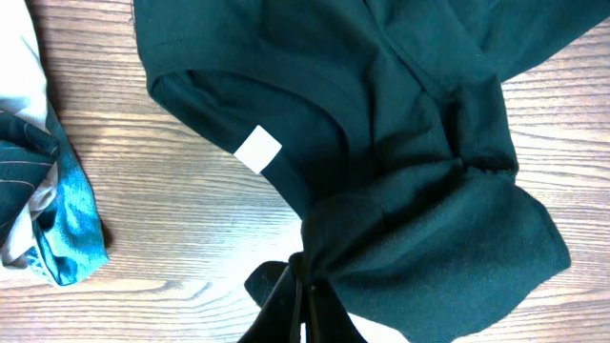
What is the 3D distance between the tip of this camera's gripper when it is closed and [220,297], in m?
0.247

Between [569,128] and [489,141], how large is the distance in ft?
0.278

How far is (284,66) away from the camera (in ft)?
0.764

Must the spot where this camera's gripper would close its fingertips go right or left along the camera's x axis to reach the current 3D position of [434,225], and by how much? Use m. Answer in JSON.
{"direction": "right", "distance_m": 0.091}

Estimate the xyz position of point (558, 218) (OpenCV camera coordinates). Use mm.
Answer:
(239, 44, 290)

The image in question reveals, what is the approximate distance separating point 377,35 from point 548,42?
5.18 inches

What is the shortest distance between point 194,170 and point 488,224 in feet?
0.778

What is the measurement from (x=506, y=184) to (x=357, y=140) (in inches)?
4.67

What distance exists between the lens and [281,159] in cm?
25.8

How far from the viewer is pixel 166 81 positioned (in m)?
0.236

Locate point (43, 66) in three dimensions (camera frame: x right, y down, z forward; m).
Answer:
(-0.204, -0.082, 0.238)

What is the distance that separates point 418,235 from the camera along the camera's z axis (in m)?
0.213

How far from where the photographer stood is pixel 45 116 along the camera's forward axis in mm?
215

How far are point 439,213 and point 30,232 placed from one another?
0.961ft

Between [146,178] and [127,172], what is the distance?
0.017 meters

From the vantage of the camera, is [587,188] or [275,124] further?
[587,188]

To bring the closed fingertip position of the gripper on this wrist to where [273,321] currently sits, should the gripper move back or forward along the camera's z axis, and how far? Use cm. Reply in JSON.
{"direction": "back", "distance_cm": 3.4}

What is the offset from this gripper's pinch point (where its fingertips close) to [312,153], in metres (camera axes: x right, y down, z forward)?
(0.006, -0.049, 0.162)

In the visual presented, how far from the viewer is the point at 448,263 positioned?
0.706ft

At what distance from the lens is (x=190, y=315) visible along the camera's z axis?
31.4 cm

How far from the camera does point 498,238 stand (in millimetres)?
223

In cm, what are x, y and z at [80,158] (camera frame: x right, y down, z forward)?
(-19.2, -1.2, 26.1)

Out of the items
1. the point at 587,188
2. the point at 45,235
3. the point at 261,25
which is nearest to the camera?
the point at 261,25

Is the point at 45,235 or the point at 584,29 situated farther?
the point at 45,235

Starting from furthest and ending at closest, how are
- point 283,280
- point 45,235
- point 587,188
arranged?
point 587,188 > point 45,235 > point 283,280

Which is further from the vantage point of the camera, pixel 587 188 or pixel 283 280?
pixel 587 188

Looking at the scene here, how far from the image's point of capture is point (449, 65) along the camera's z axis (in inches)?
9.11
